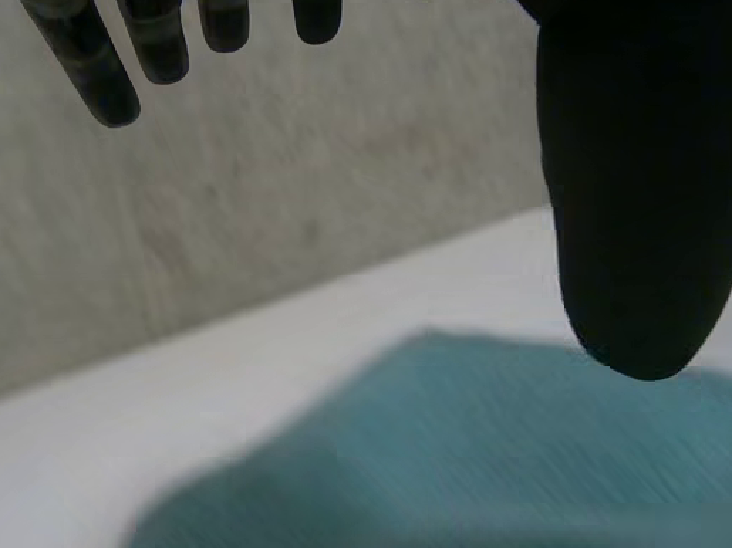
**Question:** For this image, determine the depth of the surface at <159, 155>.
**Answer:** About 598 mm

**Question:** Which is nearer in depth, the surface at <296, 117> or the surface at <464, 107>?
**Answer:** The surface at <296, 117>

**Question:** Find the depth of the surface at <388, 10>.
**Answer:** About 732 mm

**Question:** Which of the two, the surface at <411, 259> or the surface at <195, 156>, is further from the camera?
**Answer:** The surface at <411, 259>

